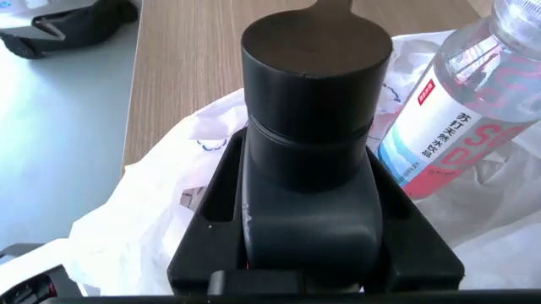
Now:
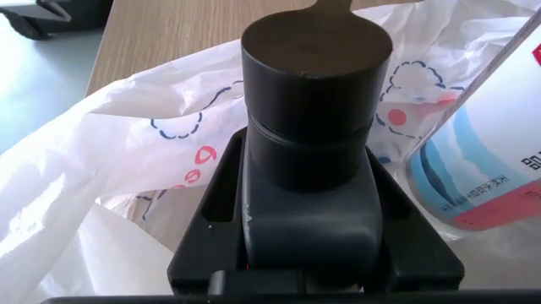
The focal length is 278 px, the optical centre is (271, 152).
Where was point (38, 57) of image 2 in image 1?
[34, 75]
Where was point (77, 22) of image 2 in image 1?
[71, 40]
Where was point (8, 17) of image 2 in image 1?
[3, 38]
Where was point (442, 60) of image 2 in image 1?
[397, 82]
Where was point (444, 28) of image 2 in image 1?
[396, 59]
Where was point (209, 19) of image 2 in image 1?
[218, 52]
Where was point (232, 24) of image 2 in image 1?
[236, 55]
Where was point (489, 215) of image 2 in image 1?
[420, 187]
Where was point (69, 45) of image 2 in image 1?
[64, 62]
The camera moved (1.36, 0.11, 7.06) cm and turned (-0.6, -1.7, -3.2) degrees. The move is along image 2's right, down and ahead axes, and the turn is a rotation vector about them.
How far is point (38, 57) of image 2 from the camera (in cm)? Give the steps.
In image 1: (34, 75)
Lens distortion: small
Corrected for the turn = (34, 75) rotated by (0.6, 1.7, 3.2) degrees = (52, 61)
Disparity in x = 52 − 38 = 14 px
Pixels from centre = 52 − 271 = -219 px
Depth = (focal length × move right − pixels from centre × move ahead) / disparity = (278 × 1.36 − (-219) × 7.06) / 14 = (378.08 − (-1546.14)) / 14 = 1924.22 / 14 = 137.4 cm
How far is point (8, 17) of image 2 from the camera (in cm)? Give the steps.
In image 1: (3, 38)
Lens distortion: small
Corrected for the turn = (3, 38) rotated by (0.6, 1.7, 3.2) degrees = (24, 23)
Disparity in x = 24 − 8 = 16 px
Pixels from centre = 24 − 271 = -247 px
Depth = (focal length × move right − pixels from centre × move ahead) / disparity = (278 × 1.36 − (-247) × 7.06) / 16 = (378.08 − (-1743.82)) / 16 = 2121.9 / 16 = 132.6 cm
